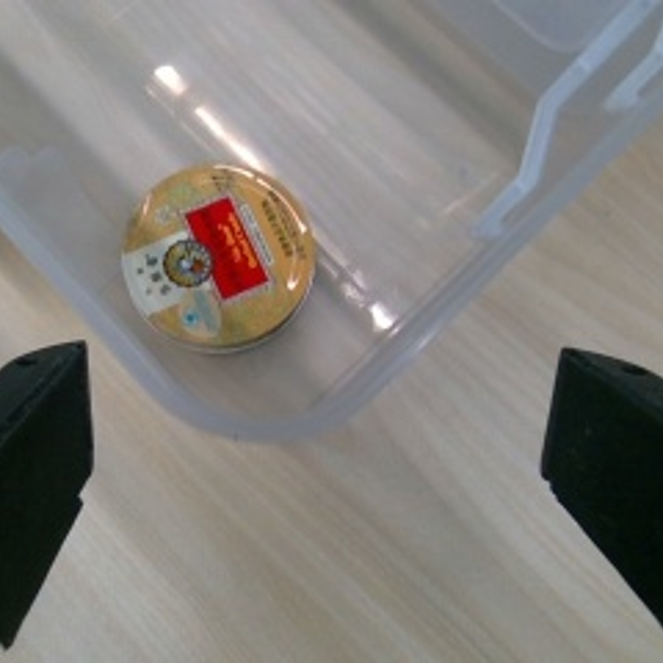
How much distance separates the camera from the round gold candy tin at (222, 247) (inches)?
~8.3 in.

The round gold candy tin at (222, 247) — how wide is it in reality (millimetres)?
~67 mm.

